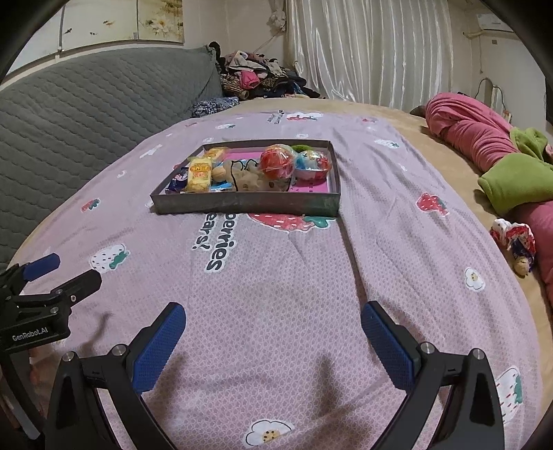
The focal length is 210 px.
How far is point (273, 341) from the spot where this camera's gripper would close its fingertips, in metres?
0.046

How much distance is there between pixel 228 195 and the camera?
11.32 inches

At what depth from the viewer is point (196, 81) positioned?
107.1cm

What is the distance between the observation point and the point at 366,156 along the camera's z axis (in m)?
0.412

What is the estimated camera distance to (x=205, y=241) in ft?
0.844

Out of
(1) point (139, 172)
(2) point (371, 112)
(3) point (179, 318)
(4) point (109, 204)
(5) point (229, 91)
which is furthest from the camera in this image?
(5) point (229, 91)

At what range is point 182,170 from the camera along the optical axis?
0.375m

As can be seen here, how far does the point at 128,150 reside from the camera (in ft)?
2.264

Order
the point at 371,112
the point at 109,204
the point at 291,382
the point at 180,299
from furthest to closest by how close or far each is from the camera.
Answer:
the point at 371,112 > the point at 109,204 > the point at 180,299 > the point at 291,382

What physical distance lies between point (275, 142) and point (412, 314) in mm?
426

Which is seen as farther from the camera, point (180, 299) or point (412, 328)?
point (180, 299)

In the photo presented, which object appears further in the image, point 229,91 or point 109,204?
point 229,91

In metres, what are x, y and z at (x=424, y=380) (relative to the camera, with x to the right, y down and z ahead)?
(0.050, 0.046, 0.046)

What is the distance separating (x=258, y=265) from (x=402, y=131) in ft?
2.643

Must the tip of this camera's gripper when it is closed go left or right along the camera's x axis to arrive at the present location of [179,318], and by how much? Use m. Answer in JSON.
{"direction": "left", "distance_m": 0.053}

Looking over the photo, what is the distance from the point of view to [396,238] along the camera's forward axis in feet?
0.731

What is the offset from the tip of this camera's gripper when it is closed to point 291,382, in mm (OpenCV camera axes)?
(11, 63, -3)

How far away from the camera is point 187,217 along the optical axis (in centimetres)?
30.4

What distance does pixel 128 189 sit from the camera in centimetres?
39.1

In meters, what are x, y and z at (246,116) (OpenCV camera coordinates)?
(-0.115, -0.525, 0.770)

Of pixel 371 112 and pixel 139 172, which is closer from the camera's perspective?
pixel 139 172

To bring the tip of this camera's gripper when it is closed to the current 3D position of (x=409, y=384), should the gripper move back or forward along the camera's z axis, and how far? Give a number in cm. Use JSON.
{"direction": "back", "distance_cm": 7.6}

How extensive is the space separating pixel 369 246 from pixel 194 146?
1.756ft

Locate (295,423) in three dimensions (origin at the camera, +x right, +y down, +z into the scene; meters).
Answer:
(0.014, 0.123, 0.104)

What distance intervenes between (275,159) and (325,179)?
0.115 meters

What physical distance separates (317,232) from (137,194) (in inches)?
14.54

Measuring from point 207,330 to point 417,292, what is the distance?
0.195 m
